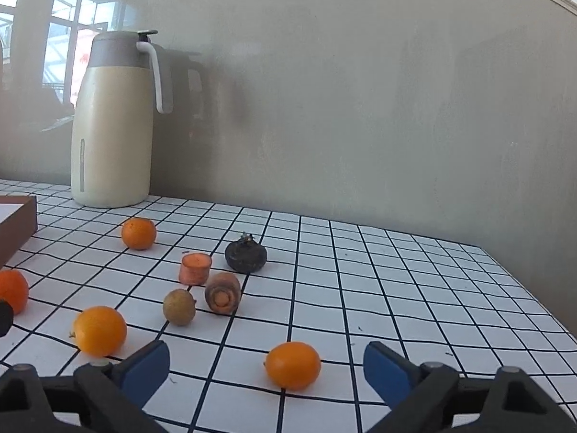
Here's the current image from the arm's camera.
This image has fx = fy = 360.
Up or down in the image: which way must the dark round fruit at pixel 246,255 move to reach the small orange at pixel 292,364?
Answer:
Down
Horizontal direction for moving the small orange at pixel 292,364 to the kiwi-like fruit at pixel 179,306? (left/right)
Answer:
Left
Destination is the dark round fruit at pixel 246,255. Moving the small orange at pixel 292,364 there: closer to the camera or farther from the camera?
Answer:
Farther
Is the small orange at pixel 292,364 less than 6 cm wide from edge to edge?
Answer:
Yep
